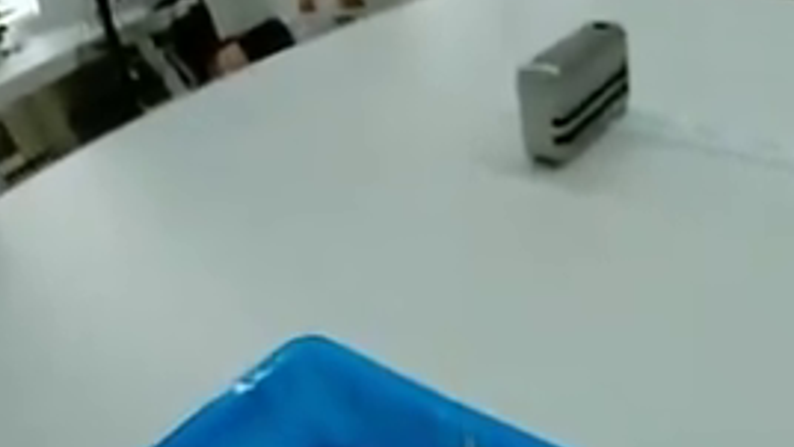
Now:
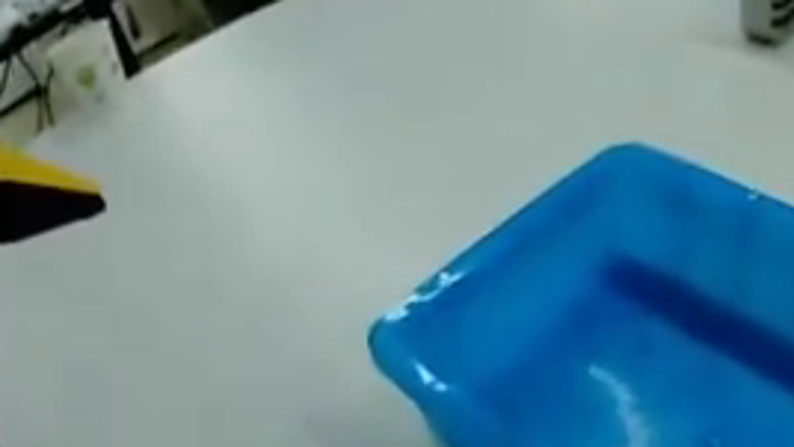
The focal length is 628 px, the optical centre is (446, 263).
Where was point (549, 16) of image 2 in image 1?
[335, 151]
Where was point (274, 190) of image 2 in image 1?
[44, 362]
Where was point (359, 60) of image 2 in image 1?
[147, 211]
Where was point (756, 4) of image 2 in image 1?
[537, 123]
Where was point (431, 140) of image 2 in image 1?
[186, 306]
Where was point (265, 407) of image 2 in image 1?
out of view
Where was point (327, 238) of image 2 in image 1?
[77, 417]
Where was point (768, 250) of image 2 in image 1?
out of view
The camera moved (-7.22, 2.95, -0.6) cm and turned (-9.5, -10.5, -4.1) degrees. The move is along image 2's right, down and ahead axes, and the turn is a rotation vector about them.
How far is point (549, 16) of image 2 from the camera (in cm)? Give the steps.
Match in image 1: (335, 151)
Lens distortion: too large to triangulate
Depth ~ 46.3 cm
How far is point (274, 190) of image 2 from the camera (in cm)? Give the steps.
Match in image 1: (44, 362)
Lens distortion: too large to triangulate
Depth ~ 34.5 cm
